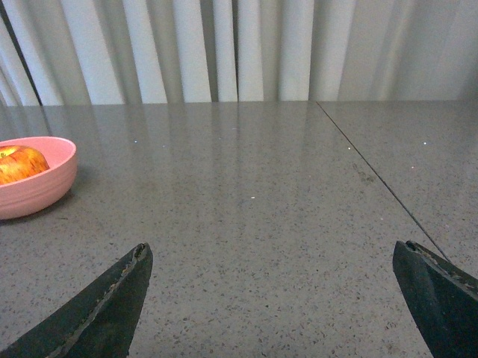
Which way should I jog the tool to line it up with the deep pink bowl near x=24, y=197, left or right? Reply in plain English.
In this image, the deep pink bowl near x=24, y=197 sits on the gripper's left.
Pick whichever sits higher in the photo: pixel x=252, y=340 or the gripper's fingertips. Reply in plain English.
The gripper's fingertips are higher in the photo.
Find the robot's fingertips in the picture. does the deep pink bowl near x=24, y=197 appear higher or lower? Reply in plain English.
In the picture, the deep pink bowl near x=24, y=197 appears higher than the robot's fingertips.
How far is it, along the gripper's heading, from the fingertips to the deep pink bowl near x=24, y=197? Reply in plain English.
Along where the gripper points, the separation between its tips and the deep pink bowl near x=24, y=197 is 16.6 cm.
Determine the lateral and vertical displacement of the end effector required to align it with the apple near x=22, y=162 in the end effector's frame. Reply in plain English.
The sideways and vertical offset from the gripper's axis to the apple near x=22, y=162 is 23.9 cm left and 6.8 cm down.
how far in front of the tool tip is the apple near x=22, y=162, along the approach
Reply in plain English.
For the fingertips to be even with the apple near x=22, y=162, the arm must advance 20.5 cm.
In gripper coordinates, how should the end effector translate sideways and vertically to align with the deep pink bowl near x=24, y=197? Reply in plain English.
To line the gripper up with the deep pink bowl near x=24, y=197 in its own frame, it should move 21.9 cm left and 8.7 cm down.
